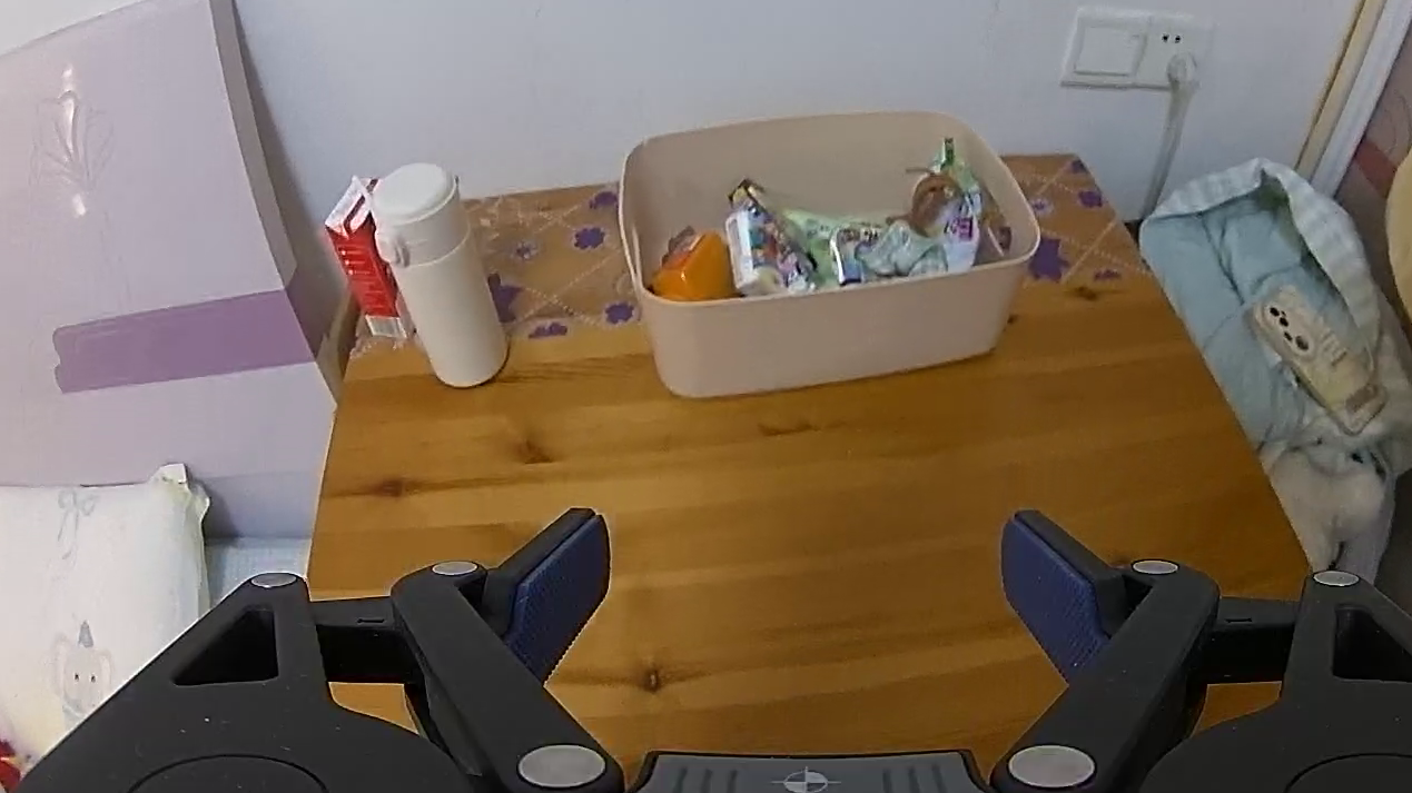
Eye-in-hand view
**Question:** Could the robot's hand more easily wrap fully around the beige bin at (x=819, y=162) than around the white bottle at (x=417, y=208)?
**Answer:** No

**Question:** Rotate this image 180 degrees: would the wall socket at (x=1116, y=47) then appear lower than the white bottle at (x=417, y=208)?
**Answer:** Yes

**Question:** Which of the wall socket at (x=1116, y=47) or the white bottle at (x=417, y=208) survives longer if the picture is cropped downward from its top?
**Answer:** The white bottle

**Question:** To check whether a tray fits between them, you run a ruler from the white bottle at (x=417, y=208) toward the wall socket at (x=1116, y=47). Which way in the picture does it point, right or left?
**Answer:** Right

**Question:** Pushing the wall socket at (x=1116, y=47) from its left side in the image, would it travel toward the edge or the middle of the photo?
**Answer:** The edge

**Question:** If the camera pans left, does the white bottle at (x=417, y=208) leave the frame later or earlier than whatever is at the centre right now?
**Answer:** Later

